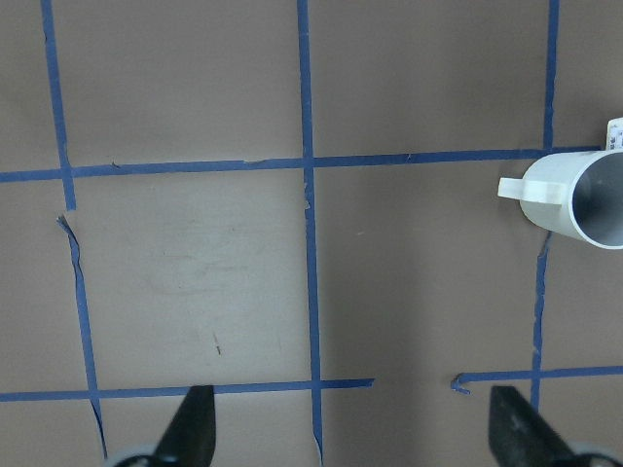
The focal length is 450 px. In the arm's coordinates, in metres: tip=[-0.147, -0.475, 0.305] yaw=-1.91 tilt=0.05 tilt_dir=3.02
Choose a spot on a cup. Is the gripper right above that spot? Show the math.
Cup: pixel (569, 192)
Going straight down, the gripper lands at: (323, 244)
Error right in the image ≈ 0.196 m
Error up in the image ≈ 0.058 m
Image right, in the arm's axes = (cos(yaw), sin(yaw)) = (cos(-1.91), sin(-1.91)) = (-0.333, -0.943)
Image up, in the arm's axes = (-sin(yaw), cos(yaw)) = (0.943, -0.333)
Move = error right × image right + error up × image up = 0.196 × (-0.333, -0.943) + 0.058 × (0.943, -0.333) = (-0.011, -0.204) m
Goal = tip + move = (-0.147, -0.475) + (-0.011, -0.204) = (-0.158, -0.679) m
Length of the move = √((-0.011)² + (-0.204)²) = 0.204 m
Lined up (within 0.02 m)? 0.204 ≥ 0.02, so no
